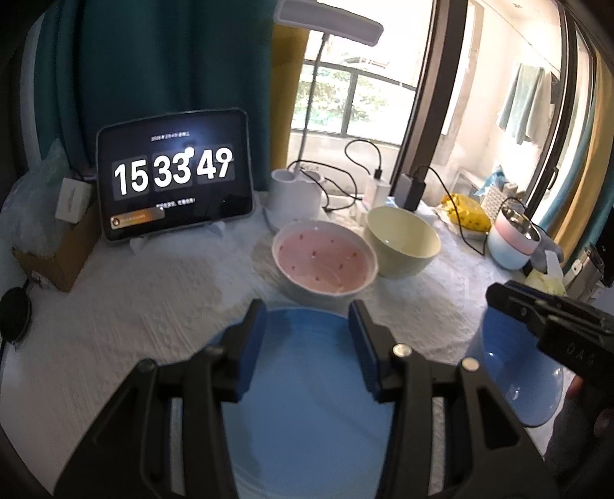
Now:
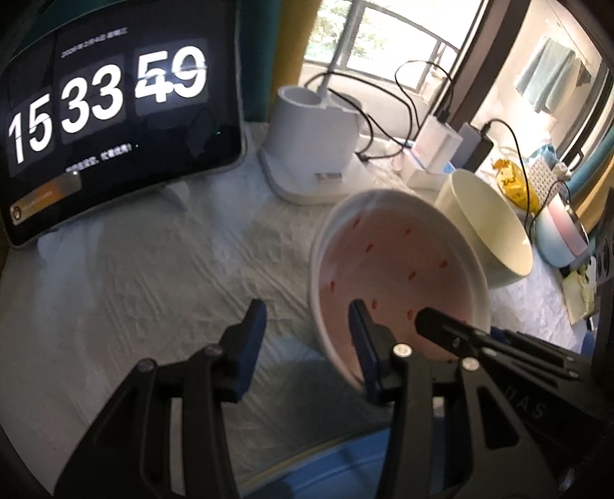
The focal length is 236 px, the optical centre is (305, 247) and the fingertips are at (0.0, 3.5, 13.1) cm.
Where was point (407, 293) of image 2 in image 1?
[338, 276]
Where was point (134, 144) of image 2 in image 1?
[196, 199]
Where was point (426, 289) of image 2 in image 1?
[349, 272]
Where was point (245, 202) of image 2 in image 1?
[254, 234]
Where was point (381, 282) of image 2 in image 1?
[324, 271]
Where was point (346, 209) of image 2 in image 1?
[290, 228]
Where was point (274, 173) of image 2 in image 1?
[271, 219]
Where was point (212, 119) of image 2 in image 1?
[235, 190]
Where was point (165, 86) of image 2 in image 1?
[212, 169]
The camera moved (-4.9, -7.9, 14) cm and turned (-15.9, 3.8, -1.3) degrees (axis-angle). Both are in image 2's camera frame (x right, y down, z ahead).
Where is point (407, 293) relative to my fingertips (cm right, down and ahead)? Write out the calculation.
Same point in image 1: (338, 276)
Lens distortion: too large to triangulate
Estimated depth ≈ 15.0 cm
Right of the camera ≈ 7.0 cm
Down from the camera ≈ 3.2 cm
From the fingertips = (right, down, depth) - fingertips = (7.0, 3.2, 15.0) - (0.0, 3.5, 13.1) = (7.0, -0.3, 1.9) cm
Is that point where the fingertips would close? no
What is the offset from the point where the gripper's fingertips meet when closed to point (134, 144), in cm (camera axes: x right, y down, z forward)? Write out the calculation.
Same point in image 1: (196, 199)
Lens distortion: too large to triangulate
Estimated depth ≈ 12.7 cm
Right of the camera ≈ -12.6 cm
Down from the camera ≈ -7.6 cm
From the fingertips = (right, down, depth) - fingertips = (-12.6, -7.6, 12.7) - (0.0, 3.5, 13.1) = (-12.6, -11.1, -0.4) cm
Is that point where the fingertips would close? no
